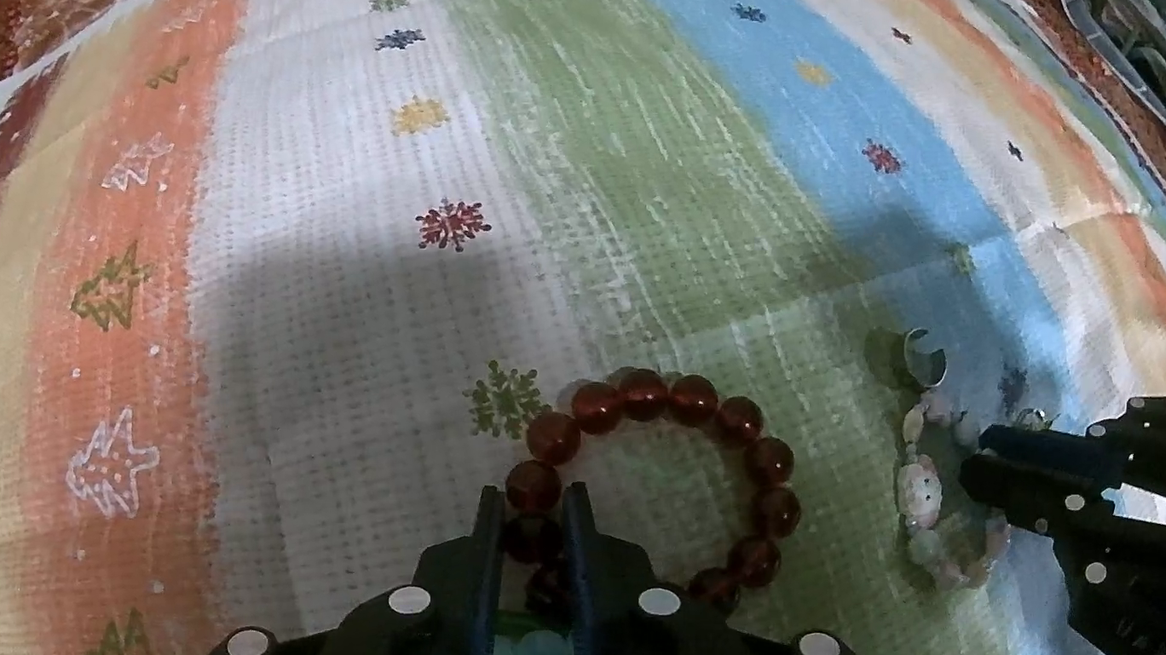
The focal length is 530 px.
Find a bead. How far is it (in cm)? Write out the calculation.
Position in the image: (533, 485)
Edge pixels: (505, 486), (561, 486)
Span in the image = 561 - 505 = 56 px
Physical span ≈ 1.3 cm
Distance = focal length · physical span / span in the image = 530 · 1.3 / 56 = 12.3 cm
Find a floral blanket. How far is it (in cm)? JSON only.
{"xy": [392, 131], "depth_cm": 17.5}
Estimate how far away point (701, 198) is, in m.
0.165
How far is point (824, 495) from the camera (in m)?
0.126
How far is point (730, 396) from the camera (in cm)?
13.7
